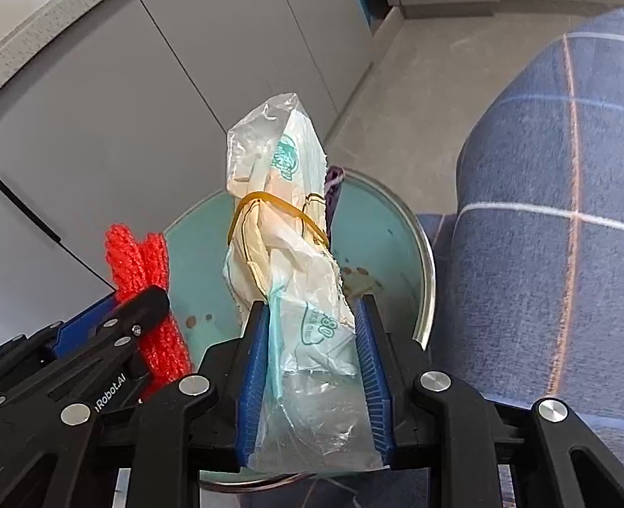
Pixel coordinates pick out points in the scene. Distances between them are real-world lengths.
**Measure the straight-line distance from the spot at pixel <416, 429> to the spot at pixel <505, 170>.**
0.166m

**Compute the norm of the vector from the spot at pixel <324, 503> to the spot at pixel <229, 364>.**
0.349m

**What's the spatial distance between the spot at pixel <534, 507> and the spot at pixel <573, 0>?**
1.836m

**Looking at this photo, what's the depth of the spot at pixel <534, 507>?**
0.052m

